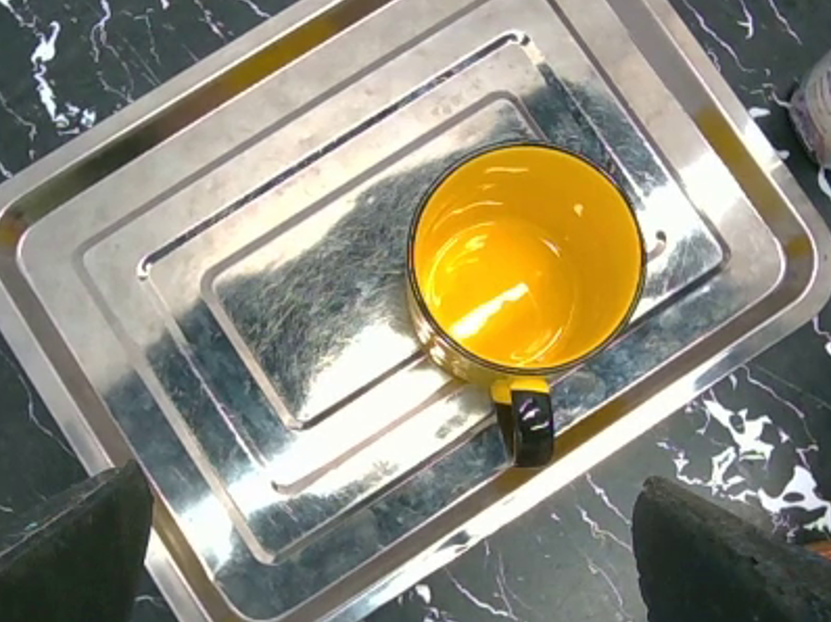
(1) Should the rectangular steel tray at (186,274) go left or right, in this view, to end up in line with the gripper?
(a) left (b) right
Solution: b
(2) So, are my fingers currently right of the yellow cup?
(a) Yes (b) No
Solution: b
